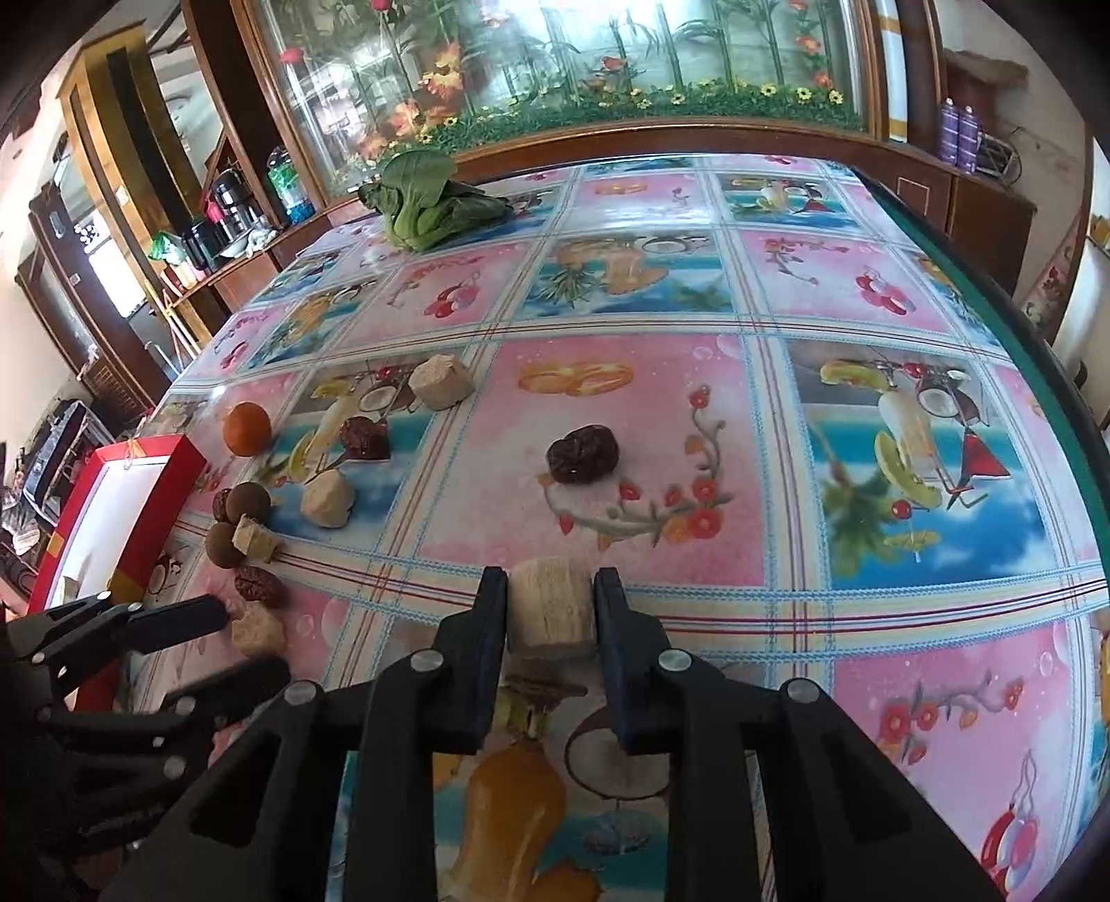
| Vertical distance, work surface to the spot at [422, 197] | 52mm |
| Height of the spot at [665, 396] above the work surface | 0mm |
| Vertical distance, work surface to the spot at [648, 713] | 40mm |
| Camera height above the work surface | 124mm |
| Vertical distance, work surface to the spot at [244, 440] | 16mm |
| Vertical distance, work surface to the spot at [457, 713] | 50mm |
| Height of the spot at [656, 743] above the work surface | 40mm |
